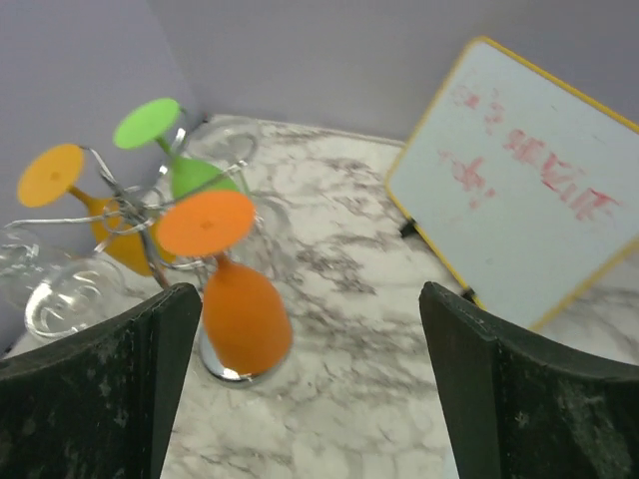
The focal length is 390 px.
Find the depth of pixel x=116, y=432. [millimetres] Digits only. 90
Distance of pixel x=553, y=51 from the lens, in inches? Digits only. 21.7
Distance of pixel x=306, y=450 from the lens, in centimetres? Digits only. 50.4
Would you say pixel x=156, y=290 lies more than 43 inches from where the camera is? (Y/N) N
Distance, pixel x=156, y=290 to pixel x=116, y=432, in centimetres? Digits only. 65.1
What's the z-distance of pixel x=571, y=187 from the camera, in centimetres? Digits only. 45.4
